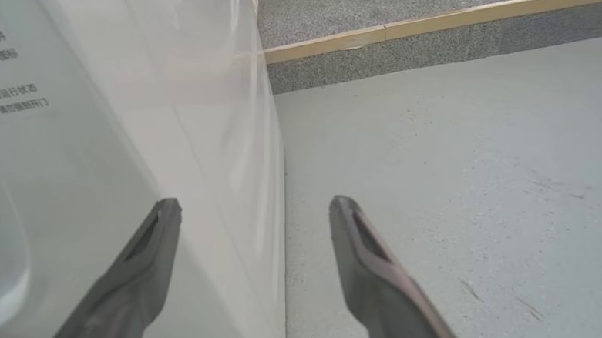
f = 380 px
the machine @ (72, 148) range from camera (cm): 14.5
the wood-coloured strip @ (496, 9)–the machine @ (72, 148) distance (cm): 78.0
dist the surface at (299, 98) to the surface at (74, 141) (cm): 64.9
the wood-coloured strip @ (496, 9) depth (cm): 71.7
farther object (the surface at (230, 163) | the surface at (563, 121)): surface at (563, 121)
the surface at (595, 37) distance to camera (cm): 76.0
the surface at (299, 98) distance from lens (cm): 77.1
